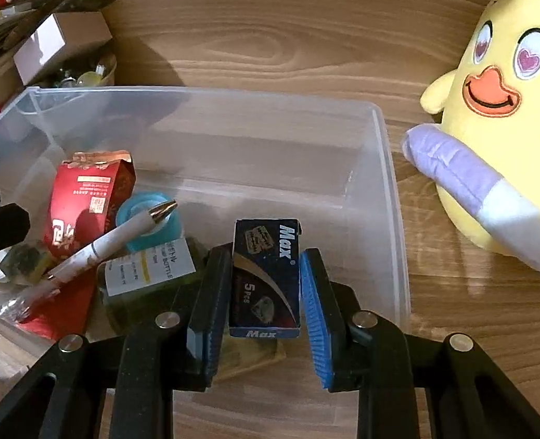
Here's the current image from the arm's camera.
Input: Between the point at (427, 109) and the box at (266, 277), what's closest to the camera? Return JSON.
Output: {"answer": "box at (266, 277)"}
Input: The point at (393, 434) to the box at (266, 277), how far, in cm? No need to be exact. Return JSON.
Output: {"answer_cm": 8}
Input: Find which of the point at (393, 434) and the point at (496, 353) lies farther from the camera. Return JSON.
Output: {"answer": "point at (496, 353)"}
